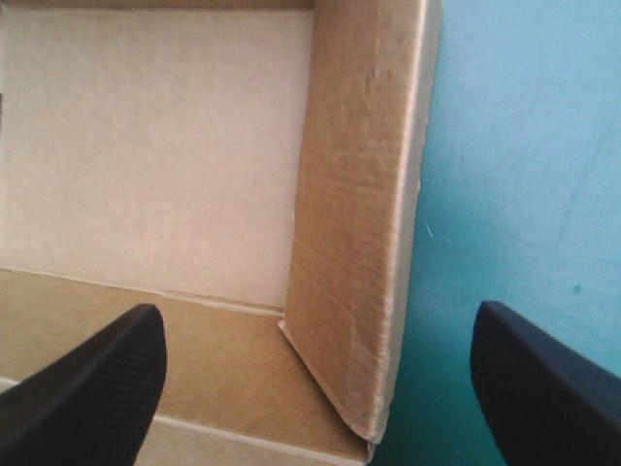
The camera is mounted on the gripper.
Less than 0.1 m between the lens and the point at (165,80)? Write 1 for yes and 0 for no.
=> 0
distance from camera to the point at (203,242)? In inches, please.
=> 11.4 in
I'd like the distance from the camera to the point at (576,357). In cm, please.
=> 9.2 cm
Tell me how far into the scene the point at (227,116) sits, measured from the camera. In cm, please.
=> 28.2 cm
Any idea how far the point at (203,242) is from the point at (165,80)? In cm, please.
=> 10.0 cm
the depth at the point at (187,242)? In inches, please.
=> 11.5 in
